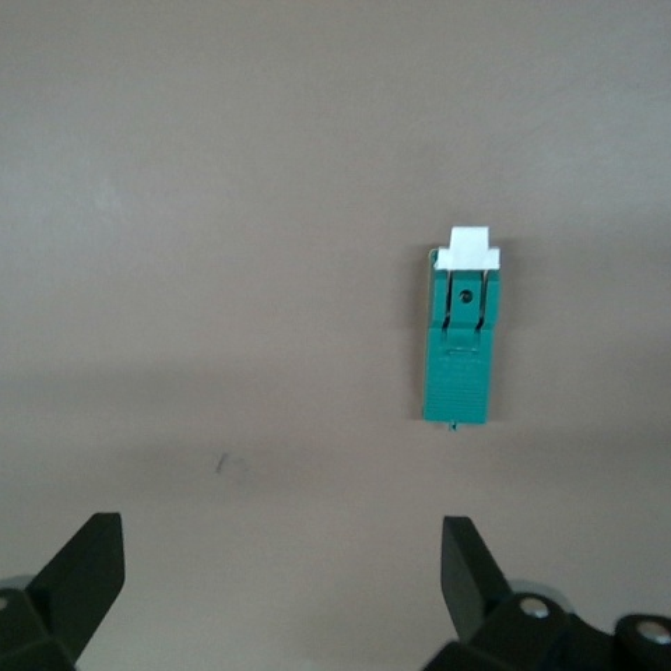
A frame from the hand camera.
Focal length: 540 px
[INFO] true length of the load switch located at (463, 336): 13.5 centimeters.
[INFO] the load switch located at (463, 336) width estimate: 4.5 centimeters.
